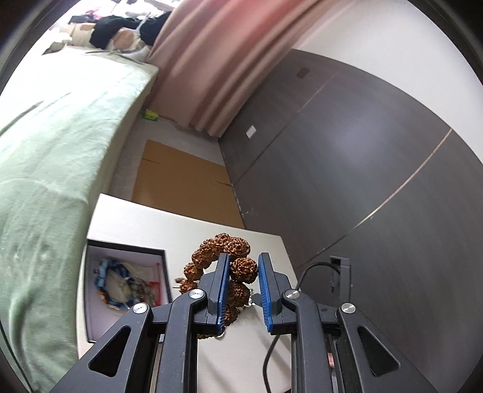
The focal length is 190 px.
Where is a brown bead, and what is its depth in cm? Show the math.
Location: (244, 269)
Edge pixels: (244, 257), (244, 282)
Apparent size = 282 - 257 = 25 px
Real size ≈ 1.6 cm
Depth = focal length * real size / apparent size = 190 * 1.6 / 25 = 12.2 cm
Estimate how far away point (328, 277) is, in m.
0.66
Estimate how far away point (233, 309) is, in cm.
12.0
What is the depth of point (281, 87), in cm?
111.9
